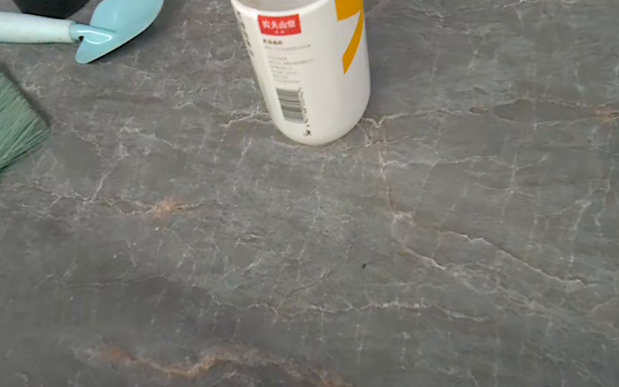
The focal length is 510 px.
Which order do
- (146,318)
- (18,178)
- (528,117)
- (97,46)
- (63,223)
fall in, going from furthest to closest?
(97,46), (18,178), (63,223), (528,117), (146,318)

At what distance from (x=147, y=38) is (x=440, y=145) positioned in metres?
0.261

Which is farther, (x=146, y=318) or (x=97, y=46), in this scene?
(x=97, y=46)

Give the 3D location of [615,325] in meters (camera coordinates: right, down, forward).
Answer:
(0.144, 0.061, 0.263)

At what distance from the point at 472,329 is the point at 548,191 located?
8.6 centimetres

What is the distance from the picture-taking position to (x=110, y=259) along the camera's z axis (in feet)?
1.091

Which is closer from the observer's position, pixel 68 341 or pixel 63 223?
pixel 68 341

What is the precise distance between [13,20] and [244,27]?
0.985 ft

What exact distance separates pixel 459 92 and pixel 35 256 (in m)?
0.308

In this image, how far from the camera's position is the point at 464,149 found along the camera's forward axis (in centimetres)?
32.9

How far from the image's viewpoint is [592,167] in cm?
30.9

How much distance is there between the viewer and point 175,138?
37.8 cm

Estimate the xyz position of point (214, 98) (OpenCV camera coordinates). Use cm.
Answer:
(-7.4, -6.4, 39.1)

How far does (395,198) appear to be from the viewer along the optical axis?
1.049ft

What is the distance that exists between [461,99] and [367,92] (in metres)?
0.059

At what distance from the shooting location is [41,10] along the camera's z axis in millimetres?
472

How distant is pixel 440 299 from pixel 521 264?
45 mm

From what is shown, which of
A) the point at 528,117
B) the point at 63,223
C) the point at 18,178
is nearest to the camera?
the point at 528,117

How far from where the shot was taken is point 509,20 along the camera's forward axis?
37.5cm

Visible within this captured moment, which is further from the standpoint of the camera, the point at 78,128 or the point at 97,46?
the point at 97,46

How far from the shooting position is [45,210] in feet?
1.202

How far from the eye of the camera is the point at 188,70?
1.350 ft

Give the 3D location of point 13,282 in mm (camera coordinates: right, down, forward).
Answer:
(-215, 59, 338)
